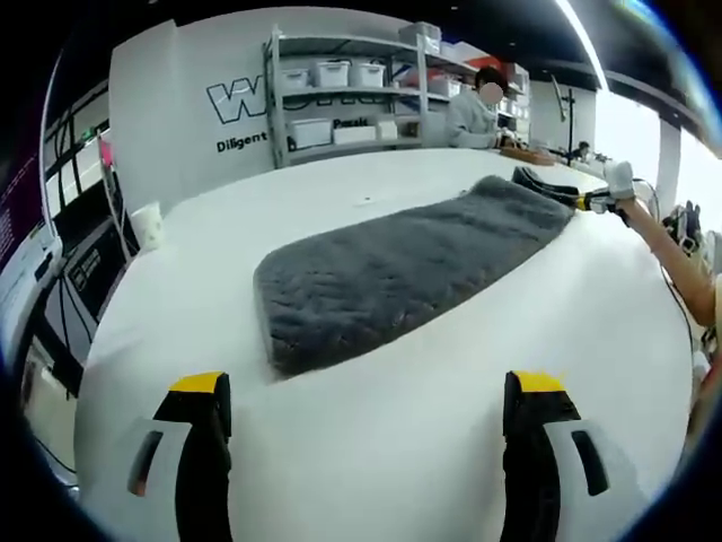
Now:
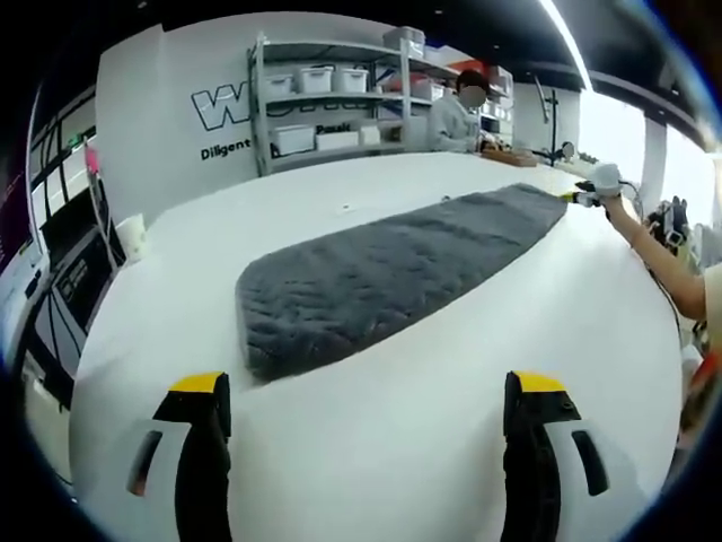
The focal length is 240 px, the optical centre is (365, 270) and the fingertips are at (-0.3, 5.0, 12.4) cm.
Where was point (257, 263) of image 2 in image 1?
[276, 254]
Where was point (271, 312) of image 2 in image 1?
[291, 303]
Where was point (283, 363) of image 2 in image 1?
[309, 355]
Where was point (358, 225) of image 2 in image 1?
[378, 217]
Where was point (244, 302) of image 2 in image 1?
[263, 292]
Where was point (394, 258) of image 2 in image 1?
[417, 249]
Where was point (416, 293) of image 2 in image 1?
[442, 284]
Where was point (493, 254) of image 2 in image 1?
[514, 248]
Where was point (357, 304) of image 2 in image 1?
[383, 295]
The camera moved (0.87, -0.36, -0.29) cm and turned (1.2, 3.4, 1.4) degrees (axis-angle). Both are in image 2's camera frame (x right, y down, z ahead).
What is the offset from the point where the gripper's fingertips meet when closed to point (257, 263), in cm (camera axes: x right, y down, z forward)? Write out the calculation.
Match in image 1: (276, 254)
Lens distortion: small
With the camera's turn undone = (276, 254) rotated by (-1.2, -3.4, -1.4) degrees = (259, 261)
Parallax in x = 259 - 257 = 2 px, too small to triangulate
Depth by eye ≈ 25.3 cm
Right of the camera ≈ -12.2 cm
Down from the camera ≈ -0.8 cm
Offset = (right, down, depth) - fingertips = (-12.2, -0.8, 25.3) - (-0.3, 5.0, 12.4) = (-11.9, -5.8, 12.9) cm
If I closed now, would that point be between the fingertips? no
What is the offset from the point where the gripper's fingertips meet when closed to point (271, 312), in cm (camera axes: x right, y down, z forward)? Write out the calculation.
Match in image 1: (291, 303)
Lens distortion: small
With the camera's turn undone = (291, 303) rotated by (-1.2, -3.4, -1.4) degrees = (276, 311)
Parallax in x = 276 - 271 = 5 px, too small to triangulate
Depth by eye ≈ 18.4 cm
Right of the camera ≈ -7.7 cm
Down from the camera ≈ 3.4 cm
Offset = (right, down, depth) - fingertips = (-7.7, 3.4, 18.4) - (-0.3, 5.0, 12.4) = (-7.4, -1.6, 6.0) cm
If I closed now, would that point be between the fingertips? no
